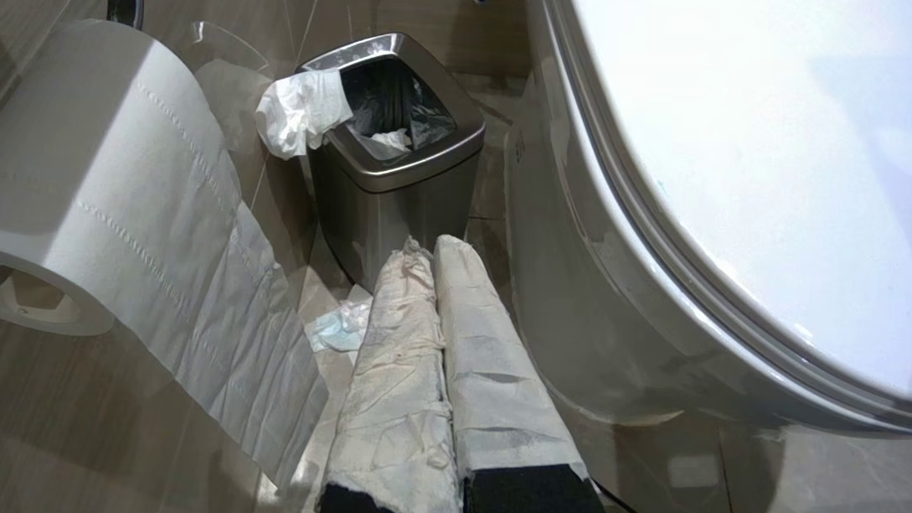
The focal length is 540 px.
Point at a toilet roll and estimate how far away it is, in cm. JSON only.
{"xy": [89, 199], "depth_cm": 17.7}
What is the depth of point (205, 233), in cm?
24.7
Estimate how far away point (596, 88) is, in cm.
42.7
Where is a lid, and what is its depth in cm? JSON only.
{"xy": [748, 77], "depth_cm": 40.3}
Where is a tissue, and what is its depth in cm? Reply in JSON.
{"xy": [301, 111], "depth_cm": 62.2}
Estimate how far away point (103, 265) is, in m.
0.184
